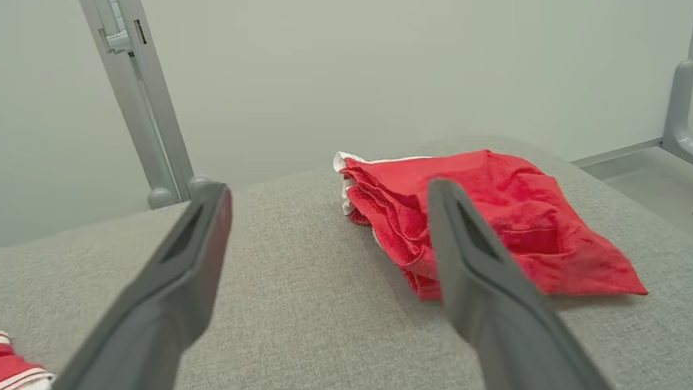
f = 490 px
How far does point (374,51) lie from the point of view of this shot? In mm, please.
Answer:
It's 795 millimeters away.
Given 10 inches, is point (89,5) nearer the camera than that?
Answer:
no
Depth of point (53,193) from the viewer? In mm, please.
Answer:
Approximately 743 millimeters.
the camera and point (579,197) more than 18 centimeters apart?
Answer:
yes
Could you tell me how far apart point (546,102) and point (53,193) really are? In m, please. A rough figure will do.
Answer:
~0.88 meters
